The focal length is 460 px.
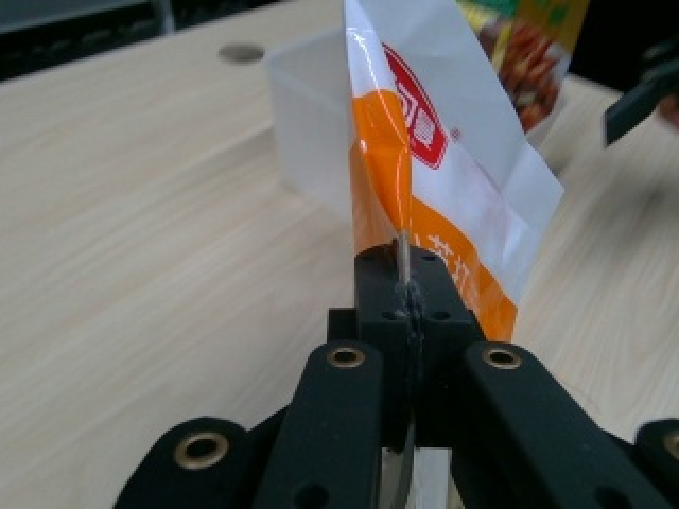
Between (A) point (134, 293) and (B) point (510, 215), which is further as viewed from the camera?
(A) point (134, 293)

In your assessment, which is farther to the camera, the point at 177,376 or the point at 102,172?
the point at 102,172

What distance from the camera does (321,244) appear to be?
1.007 ft

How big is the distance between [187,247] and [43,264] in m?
0.08

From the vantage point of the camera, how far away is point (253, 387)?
0.768ft

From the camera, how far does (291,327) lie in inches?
10.24

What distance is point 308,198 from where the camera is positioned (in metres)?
0.33

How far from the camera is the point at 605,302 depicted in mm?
293

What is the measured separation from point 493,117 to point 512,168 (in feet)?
0.07

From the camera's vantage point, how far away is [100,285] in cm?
27.1

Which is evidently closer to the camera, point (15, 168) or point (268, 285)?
point (268, 285)

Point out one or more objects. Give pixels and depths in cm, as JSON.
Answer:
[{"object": "bag", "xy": [436, 160], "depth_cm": 13.6}]

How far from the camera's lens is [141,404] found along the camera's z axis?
22.4cm

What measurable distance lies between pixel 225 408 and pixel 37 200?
0.21m

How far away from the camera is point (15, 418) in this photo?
0.21 meters

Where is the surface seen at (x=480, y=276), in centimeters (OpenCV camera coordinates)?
(5.0, 0.8, 16.1)

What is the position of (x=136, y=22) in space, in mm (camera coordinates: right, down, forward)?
(-816, -937, 1872)

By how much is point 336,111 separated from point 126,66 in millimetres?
307
